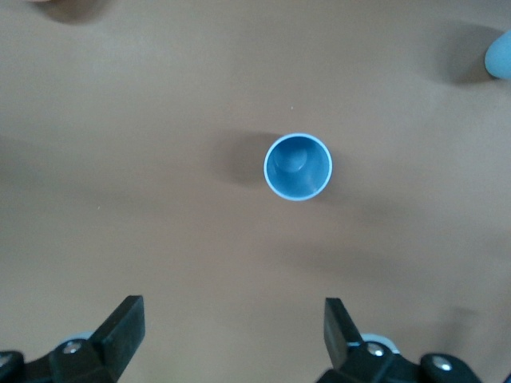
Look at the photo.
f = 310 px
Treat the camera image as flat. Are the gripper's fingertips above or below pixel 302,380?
Above
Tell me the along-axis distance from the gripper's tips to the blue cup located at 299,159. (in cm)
29.9 cm
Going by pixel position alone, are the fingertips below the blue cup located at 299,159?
Yes
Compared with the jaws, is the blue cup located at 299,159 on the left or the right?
Right
